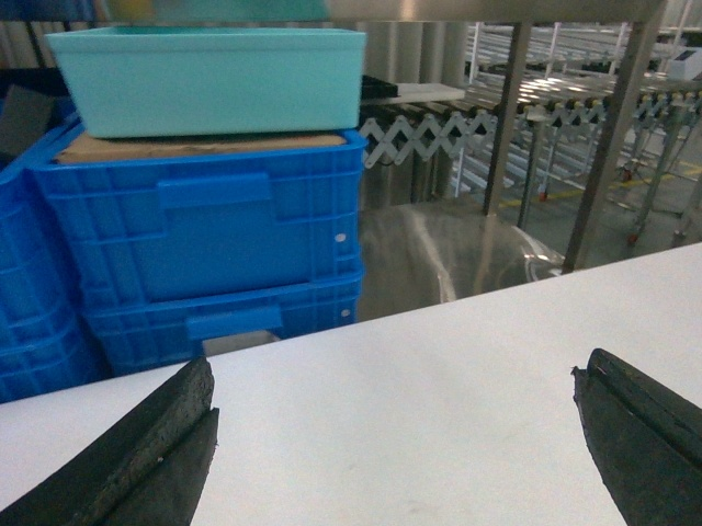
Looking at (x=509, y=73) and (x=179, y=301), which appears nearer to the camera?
(x=179, y=301)

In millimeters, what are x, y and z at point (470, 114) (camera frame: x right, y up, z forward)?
(422, 624, 1721)

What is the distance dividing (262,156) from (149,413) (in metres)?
0.406

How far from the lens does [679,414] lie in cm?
8.2

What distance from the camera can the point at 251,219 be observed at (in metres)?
0.482

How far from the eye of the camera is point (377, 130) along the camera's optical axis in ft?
5.120

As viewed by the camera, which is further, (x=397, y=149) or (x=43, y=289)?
(x=397, y=149)

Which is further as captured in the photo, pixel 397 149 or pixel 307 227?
pixel 397 149

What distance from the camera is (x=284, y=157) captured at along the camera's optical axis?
18.18 inches

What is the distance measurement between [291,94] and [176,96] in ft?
0.404

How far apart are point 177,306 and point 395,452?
284 millimetres

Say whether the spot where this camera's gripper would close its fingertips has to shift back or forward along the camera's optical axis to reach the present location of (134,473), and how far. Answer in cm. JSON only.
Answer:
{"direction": "back", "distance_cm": 2.6}

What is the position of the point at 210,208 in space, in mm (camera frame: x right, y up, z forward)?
(-159, 68, 462)

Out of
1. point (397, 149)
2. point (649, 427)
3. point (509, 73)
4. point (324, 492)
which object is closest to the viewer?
point (649, 427)

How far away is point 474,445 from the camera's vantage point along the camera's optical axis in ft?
1.304

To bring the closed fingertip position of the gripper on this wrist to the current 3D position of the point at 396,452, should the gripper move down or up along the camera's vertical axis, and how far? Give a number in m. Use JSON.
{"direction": "down", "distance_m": 0.135}

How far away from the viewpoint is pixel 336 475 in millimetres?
370

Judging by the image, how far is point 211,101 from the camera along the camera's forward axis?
0.482 metres

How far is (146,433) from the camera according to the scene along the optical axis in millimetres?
76

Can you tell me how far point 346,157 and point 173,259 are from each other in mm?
217

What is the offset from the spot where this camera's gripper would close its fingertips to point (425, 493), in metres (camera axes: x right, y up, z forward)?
(0.042, -0.155, 0.256)

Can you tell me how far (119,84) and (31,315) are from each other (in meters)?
0.249

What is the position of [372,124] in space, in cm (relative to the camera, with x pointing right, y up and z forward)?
(3.7, 52.4, 154.3)

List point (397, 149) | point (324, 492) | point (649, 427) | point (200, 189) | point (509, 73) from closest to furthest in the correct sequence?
point (649, 427), point (324, 492), point (200, 189), point (509, 73), point (397, 149)

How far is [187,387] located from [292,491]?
31.0 cm

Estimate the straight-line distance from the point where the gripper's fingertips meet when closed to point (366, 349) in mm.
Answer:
408

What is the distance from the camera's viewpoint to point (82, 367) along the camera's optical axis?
0.481 meters
